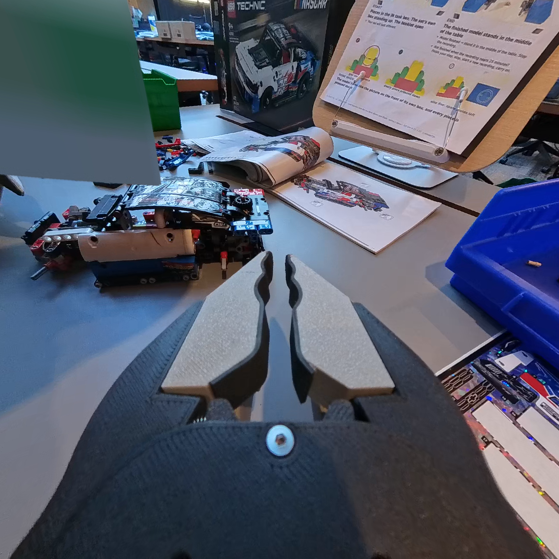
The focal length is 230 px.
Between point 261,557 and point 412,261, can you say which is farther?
point 412,261

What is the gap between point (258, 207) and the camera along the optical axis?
27.3 centimetres

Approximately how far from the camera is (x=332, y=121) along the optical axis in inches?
17.46

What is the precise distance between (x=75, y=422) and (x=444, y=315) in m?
0.310

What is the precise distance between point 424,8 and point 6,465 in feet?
2.281

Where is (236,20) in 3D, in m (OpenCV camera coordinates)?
(-0.113, -0.679, 0.616)

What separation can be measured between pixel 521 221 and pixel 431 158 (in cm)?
19.0

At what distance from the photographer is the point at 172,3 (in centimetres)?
419.3

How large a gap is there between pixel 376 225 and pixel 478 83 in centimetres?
25.6

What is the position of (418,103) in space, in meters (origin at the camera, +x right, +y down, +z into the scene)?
(0.225, -0.286, 0.381)

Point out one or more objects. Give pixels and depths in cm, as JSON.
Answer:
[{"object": "sheet stand", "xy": [384, 139], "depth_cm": 39.7}, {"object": "blue bin", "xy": [514, 257], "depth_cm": 28.5}, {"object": "set box", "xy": [272, 60], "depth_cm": 58.4}, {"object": "open instruction booklet", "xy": [302, 169], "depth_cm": 42.6}, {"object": "sticker sheet", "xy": [514, 408], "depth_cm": 17.2}]

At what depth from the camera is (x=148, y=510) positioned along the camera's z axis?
41 millimetres

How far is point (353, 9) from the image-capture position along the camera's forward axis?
1.386 ft

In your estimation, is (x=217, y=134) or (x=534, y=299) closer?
(x=534, y=299)

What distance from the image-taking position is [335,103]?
45.0 cm

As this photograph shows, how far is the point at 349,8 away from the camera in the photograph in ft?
1.484

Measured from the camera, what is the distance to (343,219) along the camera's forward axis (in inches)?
13.59

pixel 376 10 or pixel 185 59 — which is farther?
pixel 185 59
